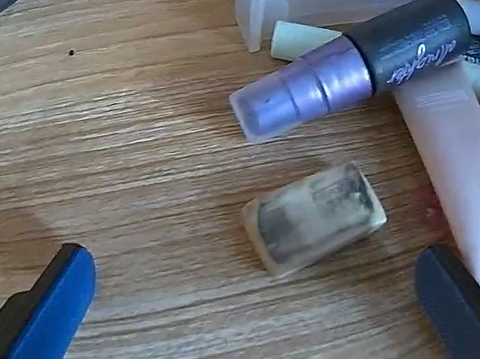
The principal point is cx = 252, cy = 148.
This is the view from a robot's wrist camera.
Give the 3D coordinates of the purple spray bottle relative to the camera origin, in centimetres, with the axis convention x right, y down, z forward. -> [3.1, -1.8, 13.3]
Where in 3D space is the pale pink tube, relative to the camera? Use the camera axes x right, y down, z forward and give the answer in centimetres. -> [7.0, 1.2, 12.5]
